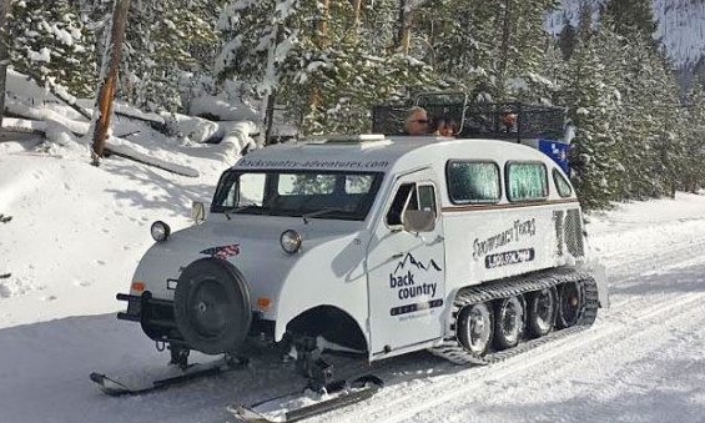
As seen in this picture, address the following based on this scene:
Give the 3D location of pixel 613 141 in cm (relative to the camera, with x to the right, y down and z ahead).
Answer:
(1111, -298, 3073)

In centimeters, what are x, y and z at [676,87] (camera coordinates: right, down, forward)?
(2806, -1069, 6235)

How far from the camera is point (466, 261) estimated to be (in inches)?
316

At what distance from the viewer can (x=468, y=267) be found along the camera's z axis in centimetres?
805

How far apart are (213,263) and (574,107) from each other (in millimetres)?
25778

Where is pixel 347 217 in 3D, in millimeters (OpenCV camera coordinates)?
(-50, 61, 7092)

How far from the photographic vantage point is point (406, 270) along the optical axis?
23.6ft

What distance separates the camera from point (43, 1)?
15.6 meters

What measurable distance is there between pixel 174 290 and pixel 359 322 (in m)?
1.78

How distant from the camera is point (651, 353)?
839 cm

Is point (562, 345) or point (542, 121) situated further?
point (542, 121)

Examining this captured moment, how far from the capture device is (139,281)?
23.2ft

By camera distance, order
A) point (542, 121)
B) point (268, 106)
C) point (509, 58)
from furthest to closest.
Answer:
1. point (509, 58)
2. point (268, 106)
3. point (542, 121)

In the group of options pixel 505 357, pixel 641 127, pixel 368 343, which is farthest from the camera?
pixel 641 127

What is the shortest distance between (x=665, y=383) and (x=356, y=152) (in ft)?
12.8

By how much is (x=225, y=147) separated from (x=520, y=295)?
13088mm

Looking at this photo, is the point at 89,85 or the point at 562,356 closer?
the point at 562,356

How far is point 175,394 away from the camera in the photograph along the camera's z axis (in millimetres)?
6856

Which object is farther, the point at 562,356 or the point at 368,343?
the point at 562,356

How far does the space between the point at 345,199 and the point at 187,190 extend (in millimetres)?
9925

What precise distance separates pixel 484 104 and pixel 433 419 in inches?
246

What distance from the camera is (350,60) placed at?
17.5 m

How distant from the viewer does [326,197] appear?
7.46 metres
